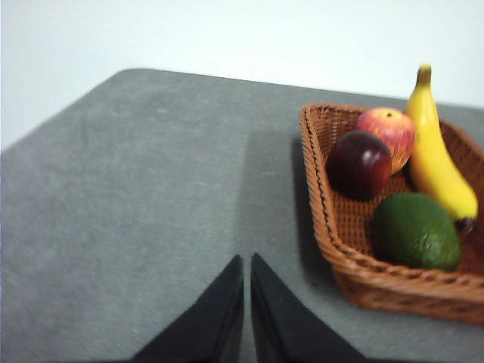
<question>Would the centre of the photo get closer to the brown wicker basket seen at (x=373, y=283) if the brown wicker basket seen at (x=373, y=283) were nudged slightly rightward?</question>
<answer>no</answer>
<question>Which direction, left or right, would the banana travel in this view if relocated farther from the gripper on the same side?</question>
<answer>right</answer>
